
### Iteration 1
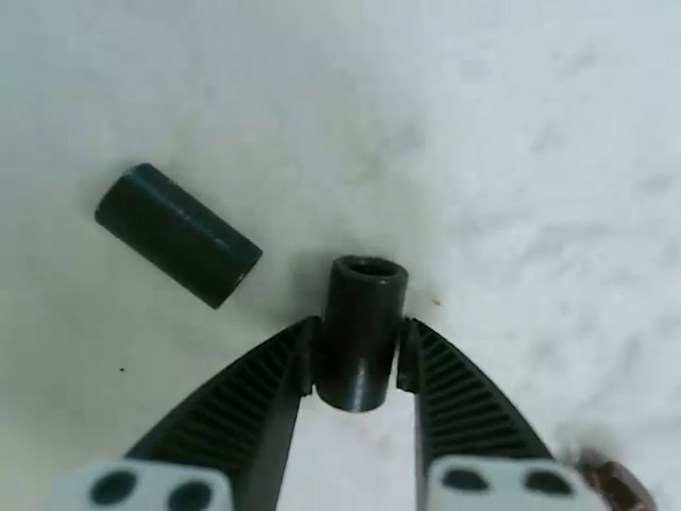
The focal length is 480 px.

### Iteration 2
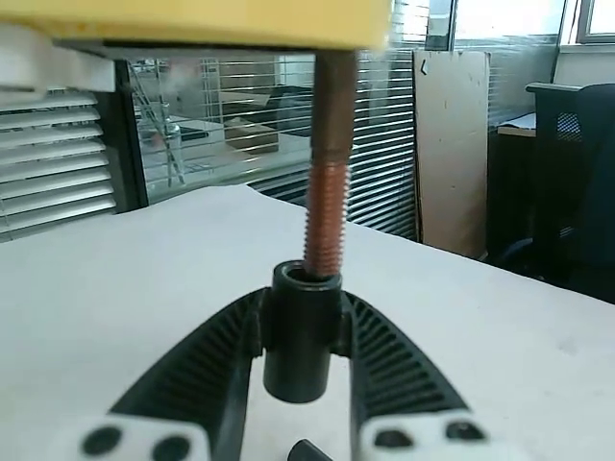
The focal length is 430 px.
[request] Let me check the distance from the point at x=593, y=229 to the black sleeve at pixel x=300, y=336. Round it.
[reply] about 61 cm
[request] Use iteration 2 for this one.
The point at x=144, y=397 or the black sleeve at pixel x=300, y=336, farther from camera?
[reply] the black sleeve at pixel x=300, y=336
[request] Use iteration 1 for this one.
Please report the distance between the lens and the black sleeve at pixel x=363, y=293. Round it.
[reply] about 12 cm
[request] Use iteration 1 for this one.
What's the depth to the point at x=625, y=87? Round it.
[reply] about 11 cm
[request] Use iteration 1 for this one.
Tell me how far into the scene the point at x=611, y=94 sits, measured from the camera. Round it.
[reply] about 11 cm
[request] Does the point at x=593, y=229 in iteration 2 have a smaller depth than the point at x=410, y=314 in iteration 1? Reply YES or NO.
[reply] NO
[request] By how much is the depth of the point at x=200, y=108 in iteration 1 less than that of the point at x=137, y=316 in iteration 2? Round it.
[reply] 32 cm
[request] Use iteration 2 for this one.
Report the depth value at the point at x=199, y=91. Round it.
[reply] about 86 cm
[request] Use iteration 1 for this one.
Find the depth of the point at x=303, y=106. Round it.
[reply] about 11 cm
